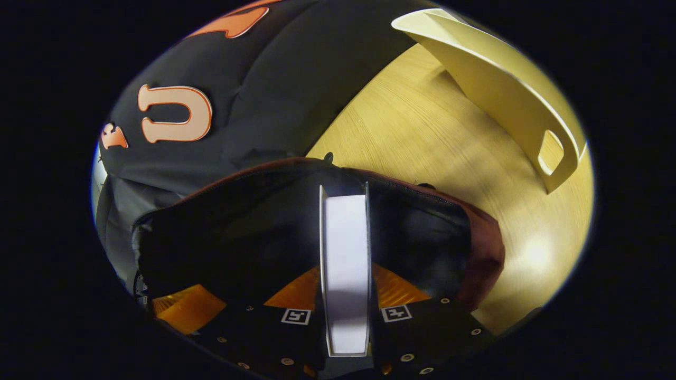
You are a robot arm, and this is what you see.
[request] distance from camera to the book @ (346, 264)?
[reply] 10.8cm
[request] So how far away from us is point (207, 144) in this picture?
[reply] 40.7cm
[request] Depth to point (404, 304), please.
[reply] 6.7cm
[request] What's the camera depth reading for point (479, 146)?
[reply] 17.4cm
